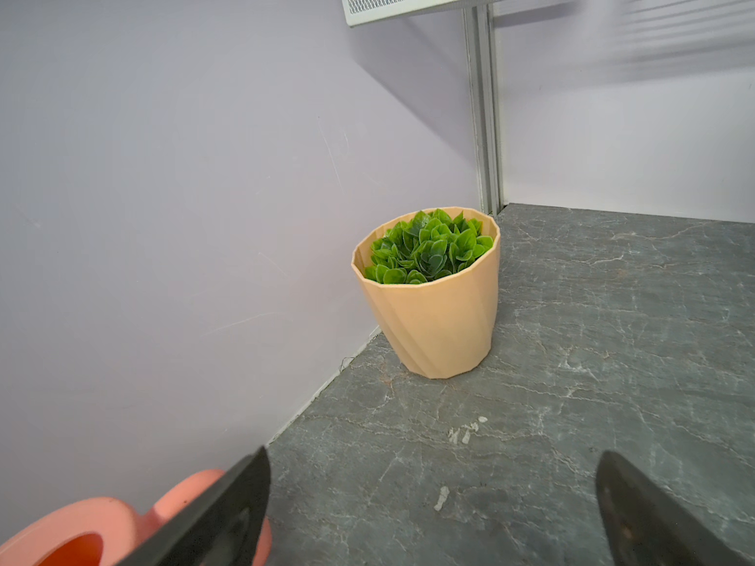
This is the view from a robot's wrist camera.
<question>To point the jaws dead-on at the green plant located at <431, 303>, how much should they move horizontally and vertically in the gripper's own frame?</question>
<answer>right: 0.9 cm, down: 3.9 cm</answer>
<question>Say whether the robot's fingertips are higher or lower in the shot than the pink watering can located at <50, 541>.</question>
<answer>higher</answer>
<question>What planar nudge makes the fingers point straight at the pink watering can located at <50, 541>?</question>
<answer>left: 17.6 cm, down: 8.3 cm</answer>
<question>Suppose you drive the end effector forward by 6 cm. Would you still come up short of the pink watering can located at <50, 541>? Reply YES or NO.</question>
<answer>NO</answer>
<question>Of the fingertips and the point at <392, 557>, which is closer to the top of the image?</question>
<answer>the fingertips</answer>
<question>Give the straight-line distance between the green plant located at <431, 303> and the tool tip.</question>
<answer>17.0 cm</answer>
